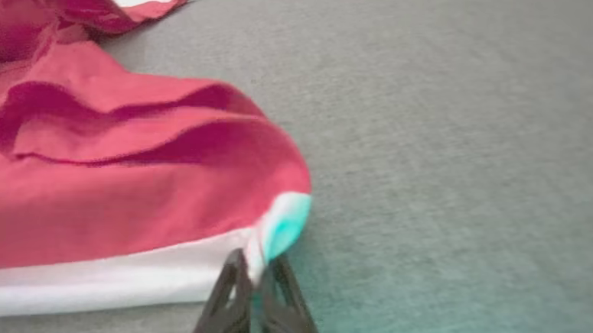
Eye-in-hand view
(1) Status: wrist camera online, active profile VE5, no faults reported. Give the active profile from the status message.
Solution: VE5
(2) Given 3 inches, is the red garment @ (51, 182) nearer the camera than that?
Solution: No
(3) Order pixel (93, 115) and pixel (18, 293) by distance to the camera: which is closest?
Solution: pixel (18, 293)
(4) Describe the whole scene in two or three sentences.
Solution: A crumpled red cloth with a white border lies on a plain grey surface, filling the left side of the view. Dark gripper tips at the bottom edge meet the cloth near its corner, where there is a bright turquoise patch. The right side is mostly bare grey surface.
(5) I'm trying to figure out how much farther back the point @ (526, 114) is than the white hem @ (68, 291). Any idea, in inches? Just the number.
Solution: 2.0
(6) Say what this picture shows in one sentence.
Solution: A close view of a gripper at the corner of a rumpled red and white cloth on a grey surface.
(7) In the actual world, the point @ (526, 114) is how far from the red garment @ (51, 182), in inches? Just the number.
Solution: 6.4
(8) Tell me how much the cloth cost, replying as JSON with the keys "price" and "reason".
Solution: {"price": null, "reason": "The photo does not show what the cloth cost."}
